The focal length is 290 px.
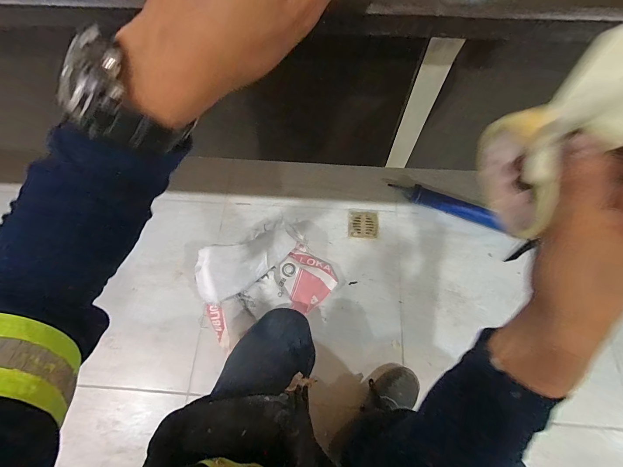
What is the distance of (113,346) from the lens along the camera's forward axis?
91.2 centimetres

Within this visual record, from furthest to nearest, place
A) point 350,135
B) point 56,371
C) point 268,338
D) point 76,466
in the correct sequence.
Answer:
point 76,466, point 268,338, point 350,135, point 56,371

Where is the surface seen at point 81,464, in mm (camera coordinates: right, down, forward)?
(-632, 634, 806)

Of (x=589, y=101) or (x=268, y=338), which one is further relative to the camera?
(x=268, y=338)

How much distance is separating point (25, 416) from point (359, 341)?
0.784 m

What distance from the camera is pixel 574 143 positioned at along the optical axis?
165 mm

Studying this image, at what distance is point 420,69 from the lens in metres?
0.249

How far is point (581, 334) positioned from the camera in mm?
191

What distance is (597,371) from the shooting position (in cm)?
93.4

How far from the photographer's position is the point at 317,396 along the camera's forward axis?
83.9cm

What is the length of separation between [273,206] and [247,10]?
93.5 cm

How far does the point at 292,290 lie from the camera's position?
828 mm

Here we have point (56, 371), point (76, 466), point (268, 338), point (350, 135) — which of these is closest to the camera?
point (56, 371)

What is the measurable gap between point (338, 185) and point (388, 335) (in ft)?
1.832

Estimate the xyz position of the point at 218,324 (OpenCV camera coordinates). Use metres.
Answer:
(-0.269, 0.265, 0.851)

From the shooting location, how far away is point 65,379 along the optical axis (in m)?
0.225

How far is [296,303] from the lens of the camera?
0.806 m

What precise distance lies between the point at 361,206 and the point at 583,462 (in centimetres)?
113.2

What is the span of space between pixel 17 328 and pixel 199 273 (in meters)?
0.589

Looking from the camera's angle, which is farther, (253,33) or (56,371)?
(56,371)

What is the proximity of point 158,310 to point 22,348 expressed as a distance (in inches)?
32.90

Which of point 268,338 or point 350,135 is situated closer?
point 350,135

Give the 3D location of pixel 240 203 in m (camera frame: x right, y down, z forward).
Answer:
(-0.259, -0.111, 1.070)
